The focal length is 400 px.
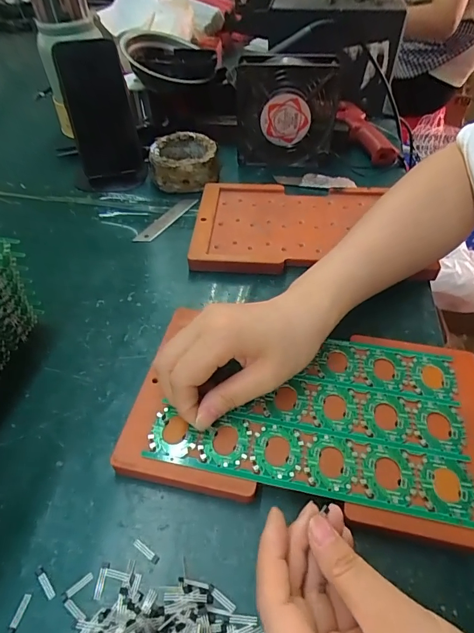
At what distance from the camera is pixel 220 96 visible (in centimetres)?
54.1

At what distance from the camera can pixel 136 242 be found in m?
0.418

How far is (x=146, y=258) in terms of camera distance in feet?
1.323

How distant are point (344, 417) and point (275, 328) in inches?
3.14

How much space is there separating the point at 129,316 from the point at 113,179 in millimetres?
224

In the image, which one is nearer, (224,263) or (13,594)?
(13,594)

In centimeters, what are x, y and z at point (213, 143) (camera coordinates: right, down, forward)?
(-2.9, -21.0, 48.2)

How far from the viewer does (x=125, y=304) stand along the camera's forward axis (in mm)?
363

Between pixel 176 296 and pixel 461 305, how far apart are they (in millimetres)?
690

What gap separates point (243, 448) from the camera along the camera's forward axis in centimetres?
25.6

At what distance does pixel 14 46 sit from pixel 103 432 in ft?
3.204

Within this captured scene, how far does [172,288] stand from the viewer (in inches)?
14.99

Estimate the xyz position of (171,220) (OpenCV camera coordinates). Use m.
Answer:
(-0.074, -0.108, 0.446)

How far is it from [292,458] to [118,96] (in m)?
0.441

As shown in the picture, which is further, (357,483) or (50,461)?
(50,461)

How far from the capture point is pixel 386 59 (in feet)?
1.886

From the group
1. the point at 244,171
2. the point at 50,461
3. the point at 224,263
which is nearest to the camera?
the point at 50,461

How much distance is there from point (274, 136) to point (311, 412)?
14.56 inches

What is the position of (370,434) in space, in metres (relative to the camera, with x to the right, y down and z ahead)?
(0.089, 0.078, 0.262)

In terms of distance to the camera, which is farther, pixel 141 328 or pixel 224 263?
pixel 224 263

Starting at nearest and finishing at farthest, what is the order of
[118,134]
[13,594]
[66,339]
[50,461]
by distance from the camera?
[13,594]
[50,461]
[66,339]
[118,134]

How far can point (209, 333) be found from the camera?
0.805ft

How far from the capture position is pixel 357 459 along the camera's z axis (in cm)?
25.0
